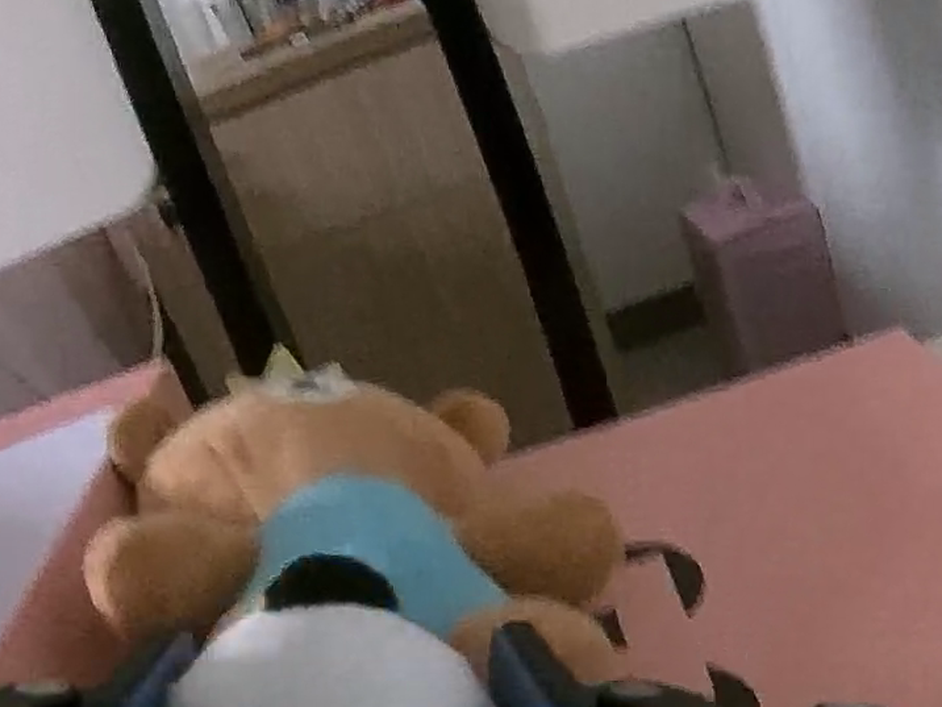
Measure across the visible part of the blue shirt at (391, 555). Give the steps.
Physical size ≈ 6.3 cm
Opposite edges: (261, 533), (484, 571)
Size in pixels = sqrt((484 - 261)^2 + (571 - 533)^2) = 226 px
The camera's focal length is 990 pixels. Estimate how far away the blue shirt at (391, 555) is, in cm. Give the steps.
Distance from the camera = focal length * physical size / size in pixels = 990 * 6.3 / 226 = 27.6 cm
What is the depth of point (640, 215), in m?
1.316
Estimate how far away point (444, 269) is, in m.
0.935
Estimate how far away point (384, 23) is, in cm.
83.4
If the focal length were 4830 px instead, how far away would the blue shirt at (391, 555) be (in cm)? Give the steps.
Distance from the camera = focal length * physical size / size in pixels = 4830 * 6.3 / 226 = 134.6 cm
